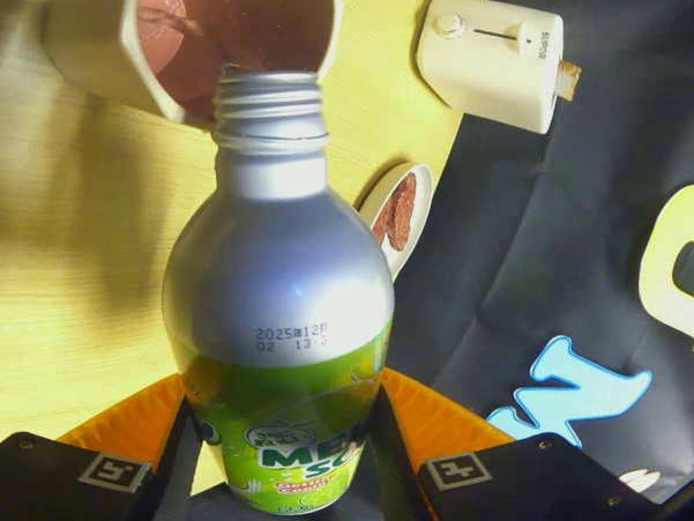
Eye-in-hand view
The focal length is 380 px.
lens-to-silver bottle at pixel x=277, y=265 distance:
8.2 centimetres
the small white dish at pixel x=400, y=213 depth (from camera):
53.8 centimetres
the cream toaster at pixel x=491, y=60/the spot at pixel x=410, y=370 farther from lens:
the spot at pixel x=410, y=370
